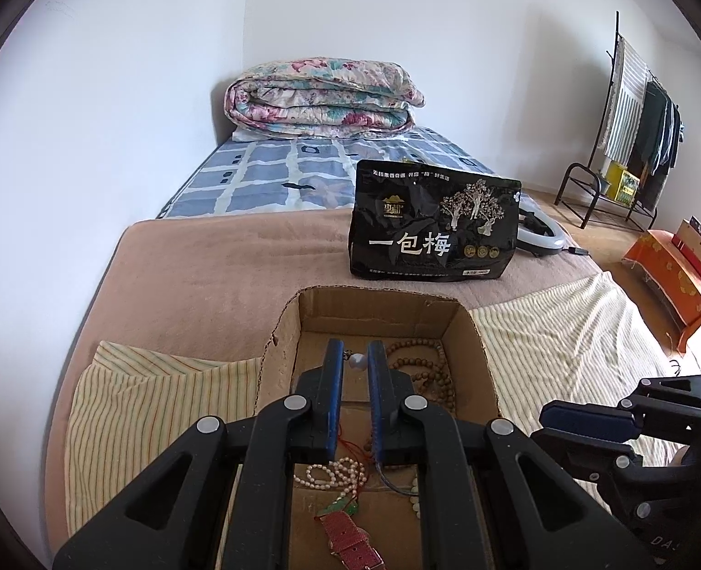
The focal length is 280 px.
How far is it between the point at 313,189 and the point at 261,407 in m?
0.49

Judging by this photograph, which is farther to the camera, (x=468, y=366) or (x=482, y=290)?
(x=482, y=290)

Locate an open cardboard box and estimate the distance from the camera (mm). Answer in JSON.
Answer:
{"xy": [478, 349], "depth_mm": 221}

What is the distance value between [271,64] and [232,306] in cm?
90.0

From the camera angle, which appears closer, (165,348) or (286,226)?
(165,348)

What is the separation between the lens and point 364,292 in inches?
10.29

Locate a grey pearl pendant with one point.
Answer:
(357, 362)

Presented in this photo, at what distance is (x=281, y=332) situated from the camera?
0.751ft

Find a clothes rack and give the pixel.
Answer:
(636, 139)

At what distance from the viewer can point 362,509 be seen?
0.543 feet

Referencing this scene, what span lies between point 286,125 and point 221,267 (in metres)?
0.76

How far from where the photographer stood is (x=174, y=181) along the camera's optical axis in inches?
22.49

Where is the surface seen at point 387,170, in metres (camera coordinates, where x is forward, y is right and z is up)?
(0.310, 0.044, 0.134)

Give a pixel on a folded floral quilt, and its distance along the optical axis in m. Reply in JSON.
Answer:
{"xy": [321, 100], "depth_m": 0.849}

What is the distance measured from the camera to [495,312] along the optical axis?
0.33 m

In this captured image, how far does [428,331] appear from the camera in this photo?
28.5cm

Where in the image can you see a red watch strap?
[353, 544]

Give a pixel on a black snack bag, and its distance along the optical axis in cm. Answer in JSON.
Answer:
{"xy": [435, 228], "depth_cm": 34.6}

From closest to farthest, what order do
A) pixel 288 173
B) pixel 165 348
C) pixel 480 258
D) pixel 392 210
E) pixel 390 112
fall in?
pixel 165 348 → pixel 392 210 → pixel 480 258 → pixel 288 173 → pixel 390 112

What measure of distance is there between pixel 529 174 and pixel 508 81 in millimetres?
742

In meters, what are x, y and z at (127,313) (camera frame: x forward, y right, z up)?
(0.276, -0.285, -0.039)

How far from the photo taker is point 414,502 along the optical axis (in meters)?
0.17

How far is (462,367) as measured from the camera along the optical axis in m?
0.24
